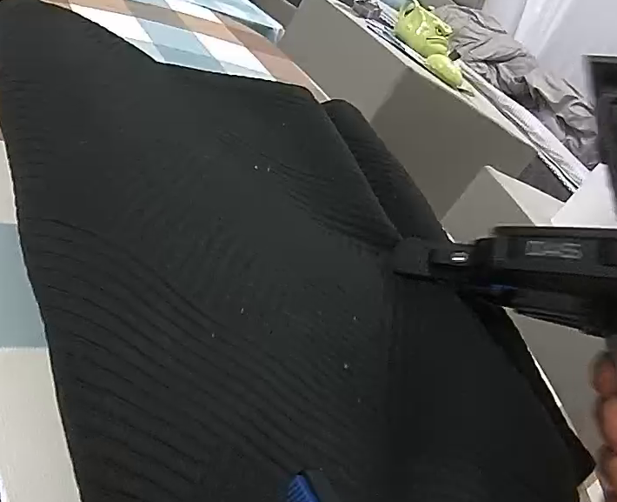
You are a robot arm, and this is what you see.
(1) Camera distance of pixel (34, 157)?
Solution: ~8.0 inches
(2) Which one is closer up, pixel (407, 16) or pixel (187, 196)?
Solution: Pixel (187, 196)
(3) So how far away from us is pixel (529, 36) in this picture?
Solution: ~167.8 inches
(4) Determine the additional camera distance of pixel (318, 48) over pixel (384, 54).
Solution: ~6.3 inches
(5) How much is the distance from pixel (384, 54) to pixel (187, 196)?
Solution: ~32.3 inches
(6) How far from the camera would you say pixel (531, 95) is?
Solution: ~112.4 inches
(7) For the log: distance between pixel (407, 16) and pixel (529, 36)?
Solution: ~147.0 inches
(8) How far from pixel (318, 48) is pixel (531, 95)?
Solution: ~87.2 inches
